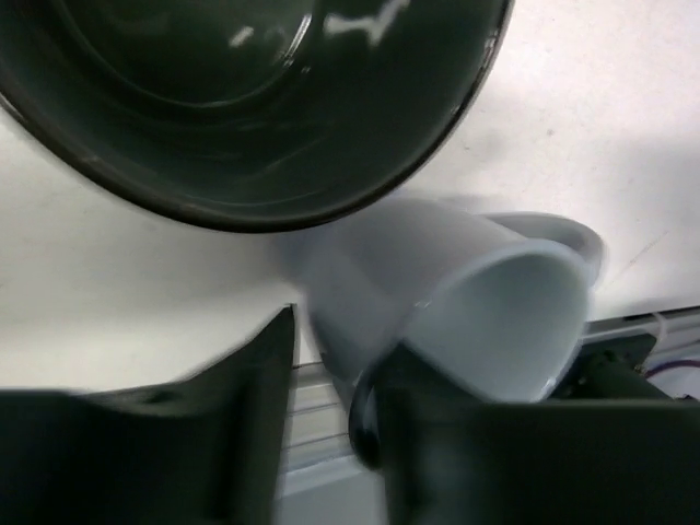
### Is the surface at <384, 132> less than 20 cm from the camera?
yes

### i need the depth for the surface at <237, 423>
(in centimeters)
6.8 cm

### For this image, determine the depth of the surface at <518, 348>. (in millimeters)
158 mm

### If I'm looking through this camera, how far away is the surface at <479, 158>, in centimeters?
21.3 cm

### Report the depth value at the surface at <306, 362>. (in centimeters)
22.9 cm

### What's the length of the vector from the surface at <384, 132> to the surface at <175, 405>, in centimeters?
6.7 cm

